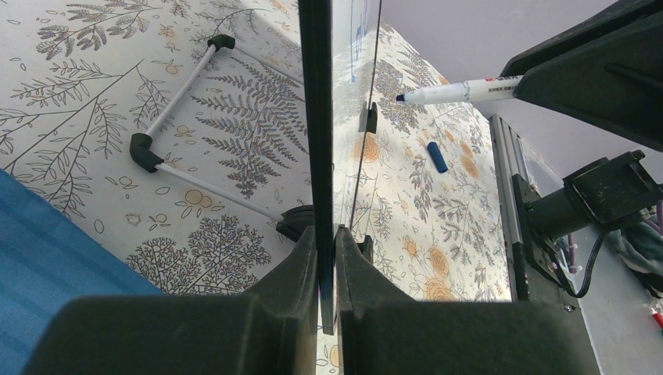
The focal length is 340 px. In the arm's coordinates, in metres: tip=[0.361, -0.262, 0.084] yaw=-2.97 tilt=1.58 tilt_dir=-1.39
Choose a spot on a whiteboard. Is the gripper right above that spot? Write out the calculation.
Whiteboard: pixel (315, 118)
Spot straight below the gripper: (256, 293)
Error right in the image ≈ -0.045 m (as if seen from straight overhead; perspective puts the point's pixel right of the landing spot)
Error up in the image ≈ -0.020 m (as if seen from straight overhead; perspective puts the point's pixel above the landing spot)
Image right, in the arm's axes = (cos(yaw), sin(yaw)) = (cos(-2.97), sin(-2.97)) = (-0.985, -0.171)
Image up, in the arm's axes = (-sin(yaw), cos(yaw)) = (0.171, -0.985)
Move = error right × image right + error up × image up = -0.045 × (-0.985, -0.171) + (-0.020) × (0.171, -0.985) = (0.041, 0.027) m
Target = tip + move = (0.361, -0.262) + (0.041, 0.027) = (0.402, -0.235) m
Distance to move = √(0.041² + 0.027²) = 0.049 m
Lined up (within 0.02 m)? 0.049 ≥ 0.02, so no
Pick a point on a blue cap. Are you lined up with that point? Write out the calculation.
Blue cap: pixel (438, 156)
Spot straight below the gripper: (256, 293)
Error right in the image ≈ 0.209 m
Error up in the image ≈ 0.235 m
Image right, in the arm's axes = (cos(yaw), sin(yaw)) = (cos(-2.97), sin(-2.97)) = (-0.985, -0.171)
Image up, in the arm's axes = (-sin(yaw), cos(yaw)) = (0.171, -0.985)
Move = error right × image right + error up × image up = 0.209 × (-0.985, -0.171) + 0.235 × (0.171, -0.985) = (-0.166, -0.267) m
Target = tip + move = (0.361, -0.262) + (-0.166, -0.267) = (0.195, -0.529) m
Distance to move = √((-0.166)² + (-0.267)²) = 0.314 m
Lined up (within 0.02 m)? 0.314 ≥ 0.02, so no
